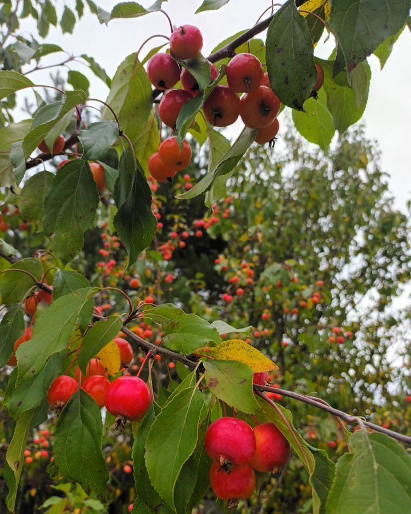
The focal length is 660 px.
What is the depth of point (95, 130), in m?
0.344
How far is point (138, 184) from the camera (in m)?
0.371
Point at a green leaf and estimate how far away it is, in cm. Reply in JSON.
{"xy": [134, 108], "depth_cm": 39.1}
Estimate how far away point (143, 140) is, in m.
0.420
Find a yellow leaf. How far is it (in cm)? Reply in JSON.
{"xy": [242, 355], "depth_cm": 31.0}
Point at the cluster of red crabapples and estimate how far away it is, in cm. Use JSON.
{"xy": [217, 102], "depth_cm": 32.8}
